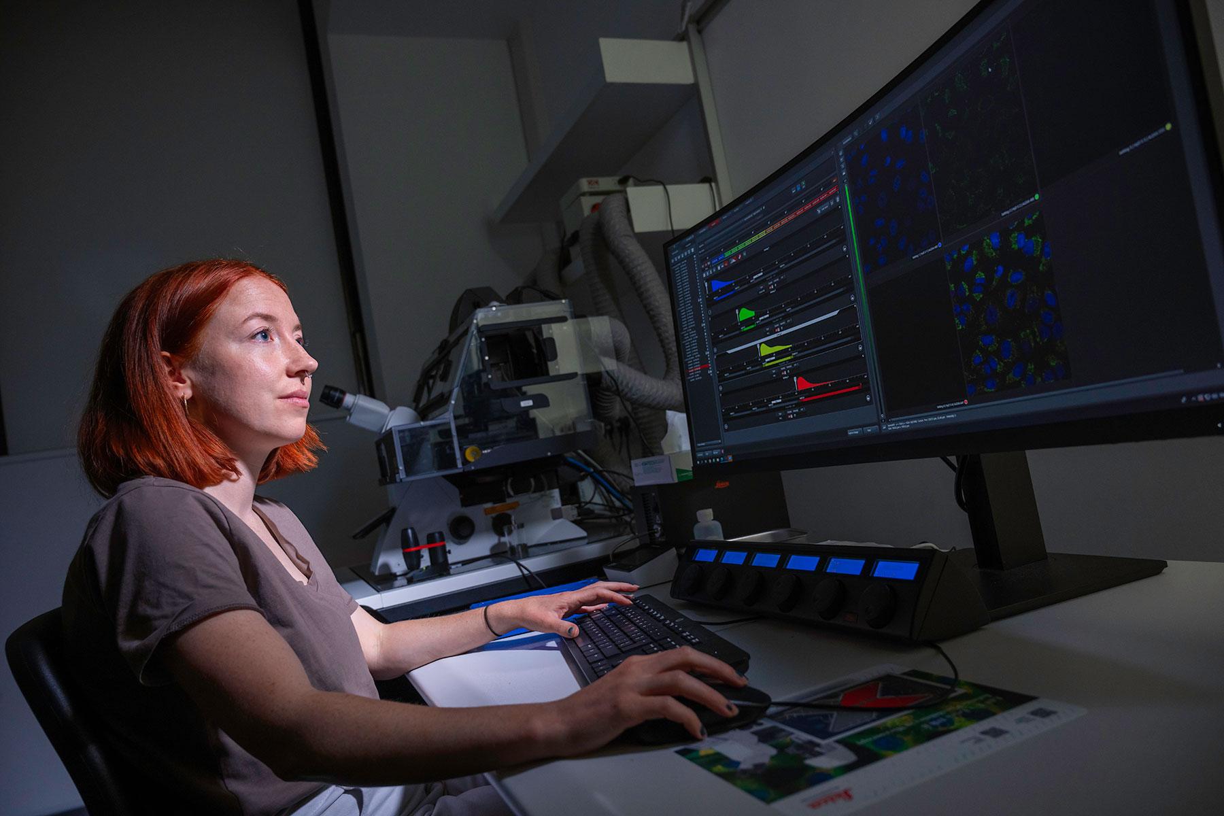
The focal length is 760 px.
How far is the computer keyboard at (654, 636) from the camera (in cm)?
82.7
